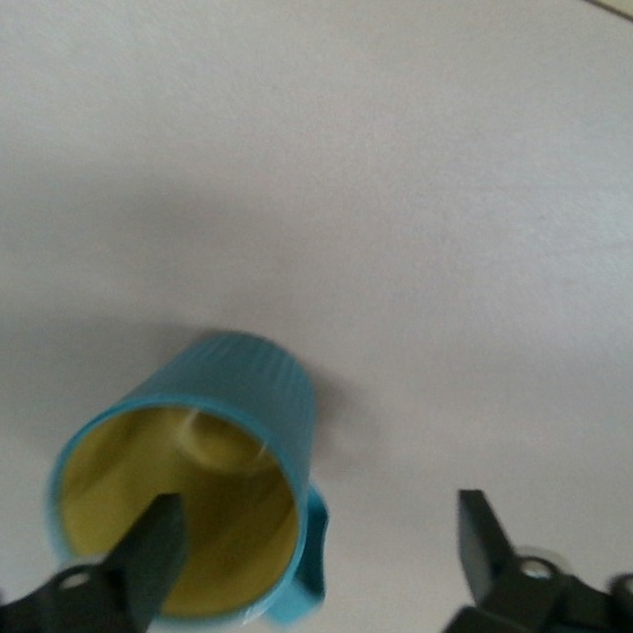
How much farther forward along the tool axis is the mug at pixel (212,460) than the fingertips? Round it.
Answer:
8 centimeters
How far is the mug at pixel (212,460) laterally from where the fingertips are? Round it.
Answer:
6 centimeters left
